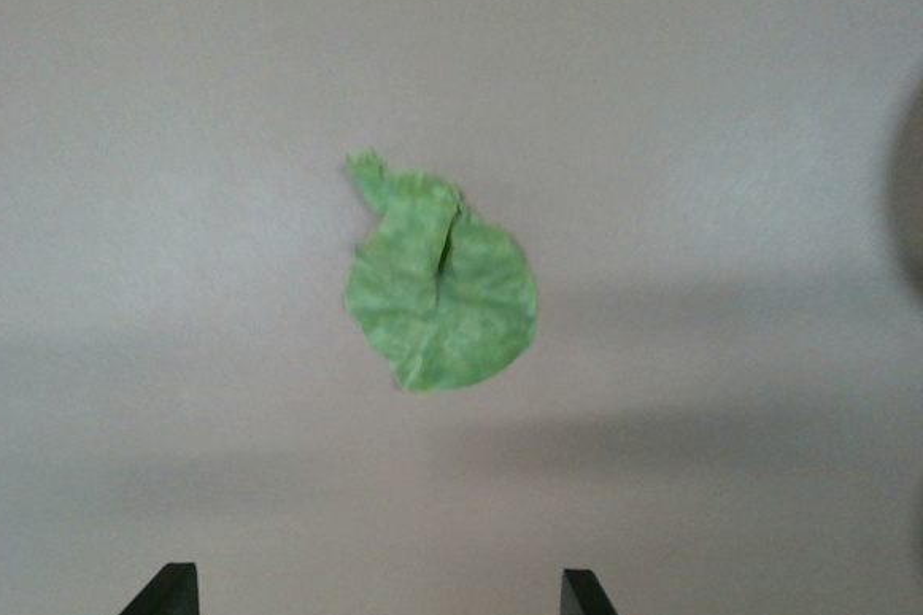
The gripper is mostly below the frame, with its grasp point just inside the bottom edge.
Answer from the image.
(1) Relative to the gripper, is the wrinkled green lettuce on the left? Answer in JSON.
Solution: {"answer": false}
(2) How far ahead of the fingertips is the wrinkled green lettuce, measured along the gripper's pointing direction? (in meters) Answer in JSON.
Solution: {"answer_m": 0.20}
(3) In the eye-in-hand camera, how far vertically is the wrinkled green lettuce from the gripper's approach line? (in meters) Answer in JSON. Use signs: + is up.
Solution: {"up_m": 0.08}
